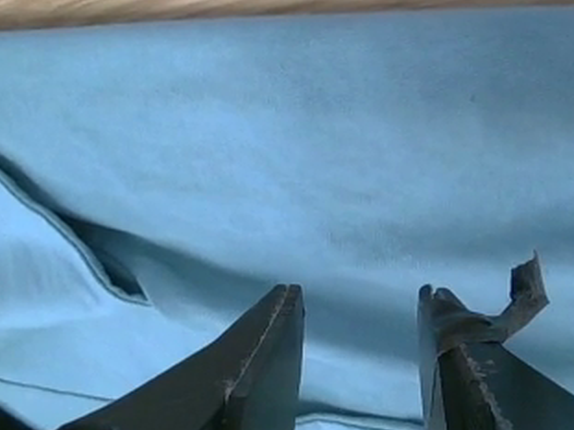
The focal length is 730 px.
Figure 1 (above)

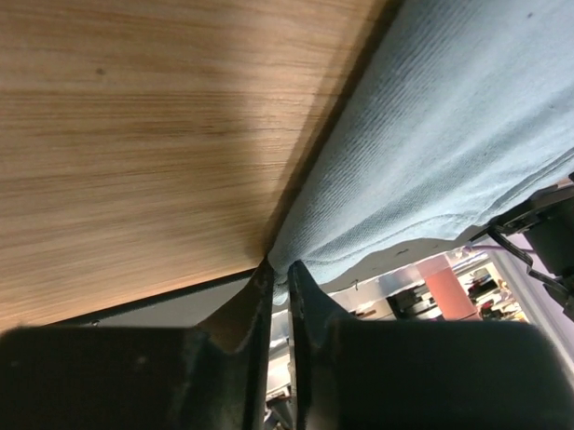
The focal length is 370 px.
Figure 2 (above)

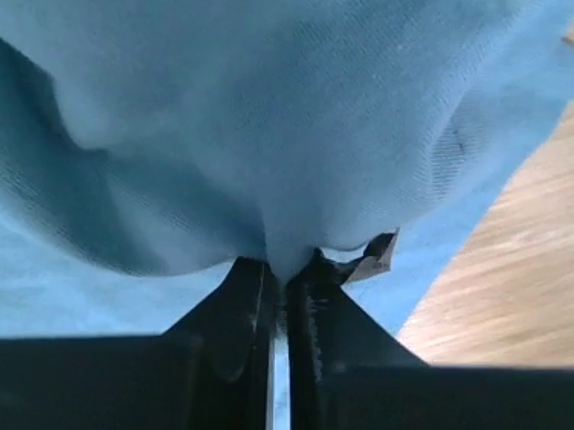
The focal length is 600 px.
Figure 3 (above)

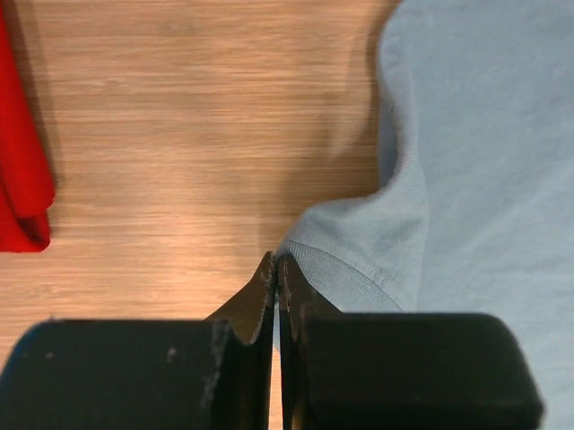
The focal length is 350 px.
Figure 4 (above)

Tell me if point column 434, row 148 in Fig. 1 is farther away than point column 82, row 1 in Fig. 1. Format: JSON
{"result": false}
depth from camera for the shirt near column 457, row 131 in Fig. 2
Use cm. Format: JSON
{"result_cm": 9.4}
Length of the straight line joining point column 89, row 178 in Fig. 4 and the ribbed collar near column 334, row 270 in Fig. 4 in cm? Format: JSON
{"result_cm": 12.1}
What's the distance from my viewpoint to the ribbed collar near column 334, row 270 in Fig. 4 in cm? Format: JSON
{"result_cm": 16.4}
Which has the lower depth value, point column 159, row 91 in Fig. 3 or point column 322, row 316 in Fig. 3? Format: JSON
{"result": "point column 322, row 316 in Fig. 3"}
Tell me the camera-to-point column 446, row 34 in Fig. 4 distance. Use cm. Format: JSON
{"result_cm": 14.0}
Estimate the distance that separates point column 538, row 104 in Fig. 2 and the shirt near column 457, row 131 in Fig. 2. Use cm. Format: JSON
{"result_cm": 3.2}
